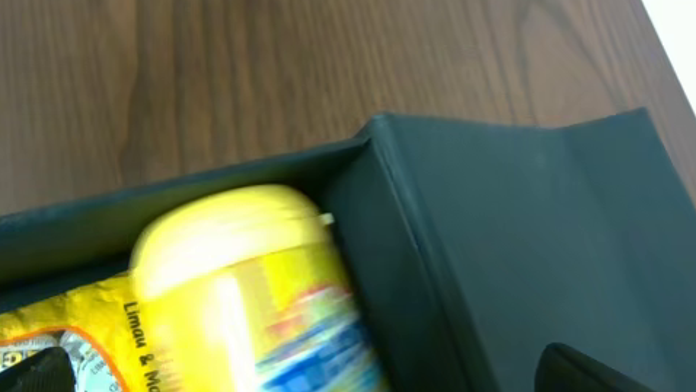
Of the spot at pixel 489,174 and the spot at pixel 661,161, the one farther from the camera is the spot at pixel 661,161.
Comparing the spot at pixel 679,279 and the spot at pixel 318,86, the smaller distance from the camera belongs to the spot at pixel 318,86.
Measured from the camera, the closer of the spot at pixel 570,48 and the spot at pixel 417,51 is the spot at pixel 417,51.
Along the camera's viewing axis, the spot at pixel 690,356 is 265mm out.
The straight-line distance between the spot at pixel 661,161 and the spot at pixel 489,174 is 196mm.
